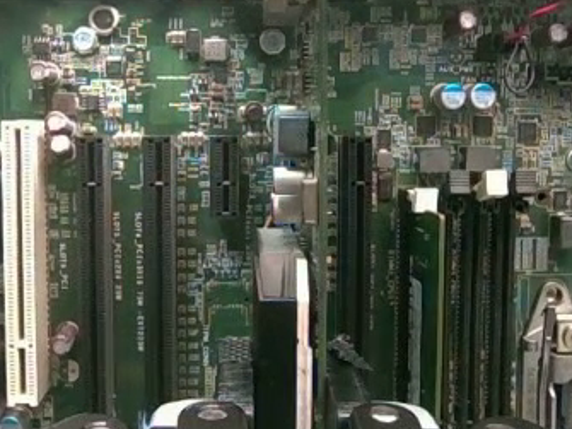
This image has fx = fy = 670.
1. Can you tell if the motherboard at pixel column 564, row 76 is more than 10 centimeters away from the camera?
yes
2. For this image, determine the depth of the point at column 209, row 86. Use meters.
approx. 0.209 meters
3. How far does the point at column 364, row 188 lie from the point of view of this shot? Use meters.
approx. 0.210 meters
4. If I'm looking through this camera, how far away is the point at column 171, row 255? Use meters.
approx. 0.213 meters
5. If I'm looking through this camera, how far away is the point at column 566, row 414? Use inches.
approx. 9.1 inches
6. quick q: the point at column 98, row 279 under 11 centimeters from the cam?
no
